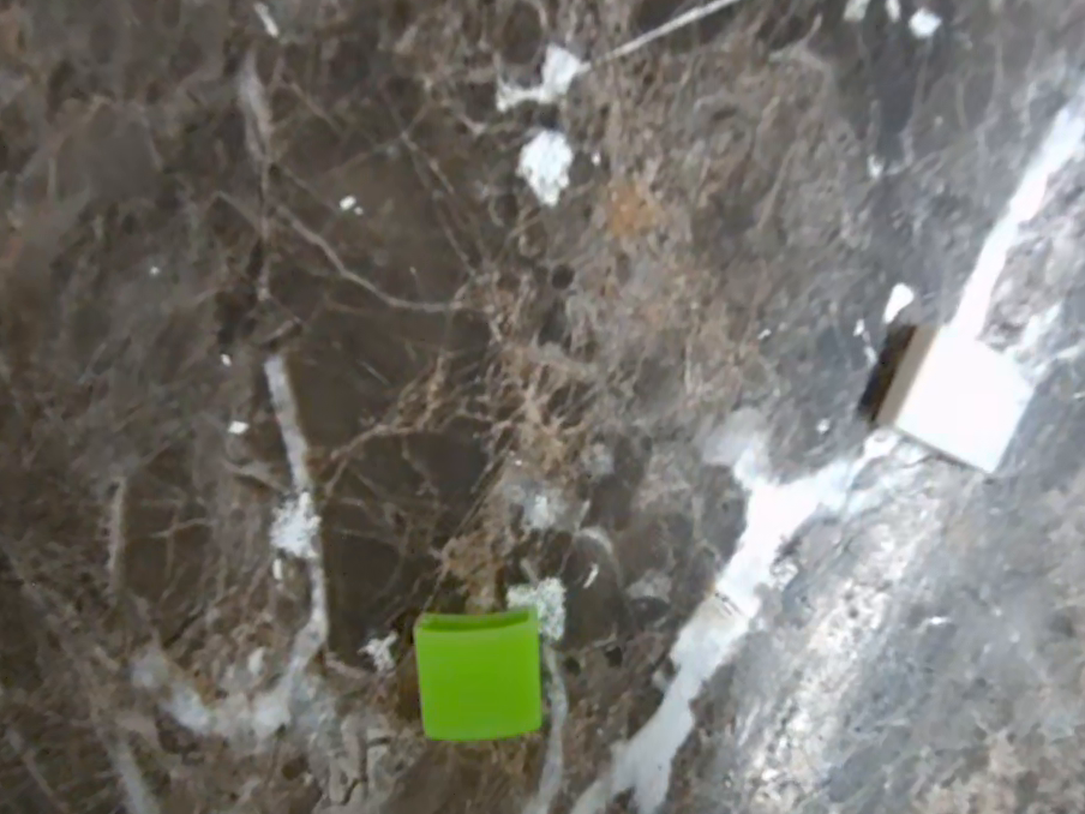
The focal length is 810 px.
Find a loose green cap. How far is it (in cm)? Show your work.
Location: (475, 676)
Endpoints: (475, 614), (485, 740)
Size in pixels = √((485 − 475)² + (740 − 614)²) = 126 px
Real size ≈ 1.8 cm
Distance = focal length × real size / size in pixels = 810 × 1.8 / 126 = 11.6 cm
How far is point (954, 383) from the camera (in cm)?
12.0
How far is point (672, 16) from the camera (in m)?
0.120
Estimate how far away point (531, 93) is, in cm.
12.0
